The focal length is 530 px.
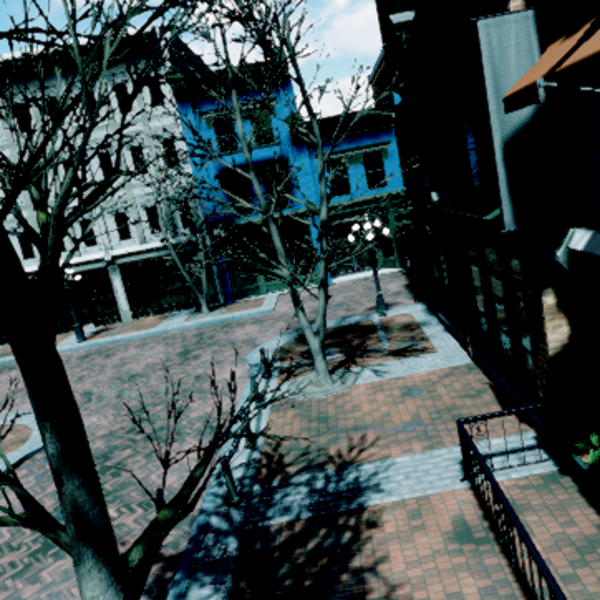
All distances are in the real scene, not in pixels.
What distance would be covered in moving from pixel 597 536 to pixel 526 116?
18.4ft

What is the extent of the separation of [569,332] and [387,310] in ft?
36.8

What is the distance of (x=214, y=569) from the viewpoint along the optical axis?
7855mm

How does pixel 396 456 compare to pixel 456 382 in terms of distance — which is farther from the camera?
pixel 456 382

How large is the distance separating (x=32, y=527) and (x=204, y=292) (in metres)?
22.1

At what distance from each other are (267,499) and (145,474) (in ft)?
11.4

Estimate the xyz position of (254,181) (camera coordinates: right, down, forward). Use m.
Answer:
(-1.06, -2.86, 12.67)

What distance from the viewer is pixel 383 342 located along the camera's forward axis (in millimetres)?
16050

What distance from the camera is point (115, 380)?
1871cm

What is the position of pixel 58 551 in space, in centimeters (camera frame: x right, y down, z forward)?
(-405, 423, 948)

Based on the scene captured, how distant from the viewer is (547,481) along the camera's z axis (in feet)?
26.3

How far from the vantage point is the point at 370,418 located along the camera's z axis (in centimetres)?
1138

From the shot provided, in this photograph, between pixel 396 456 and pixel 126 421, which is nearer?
pixel 396 456

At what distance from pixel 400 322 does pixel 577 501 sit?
10579 mm

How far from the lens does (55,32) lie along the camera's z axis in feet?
7.17

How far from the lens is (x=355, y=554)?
7.49 metres

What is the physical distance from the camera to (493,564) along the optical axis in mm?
6721

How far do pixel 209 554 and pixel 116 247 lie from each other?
21867mm

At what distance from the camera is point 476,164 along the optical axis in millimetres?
11121

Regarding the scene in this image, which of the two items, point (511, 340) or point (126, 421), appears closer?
point (511, 340)

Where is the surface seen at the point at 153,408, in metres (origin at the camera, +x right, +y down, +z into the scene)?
(-4.04, 2.99, 15.22)

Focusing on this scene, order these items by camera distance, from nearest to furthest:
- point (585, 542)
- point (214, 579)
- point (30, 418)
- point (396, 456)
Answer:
point (585, 542) < point (214, 579) < point (396, 456) < point (30, 418)

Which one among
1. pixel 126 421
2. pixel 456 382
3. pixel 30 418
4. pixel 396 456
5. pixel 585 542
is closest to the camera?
pixel 585 542
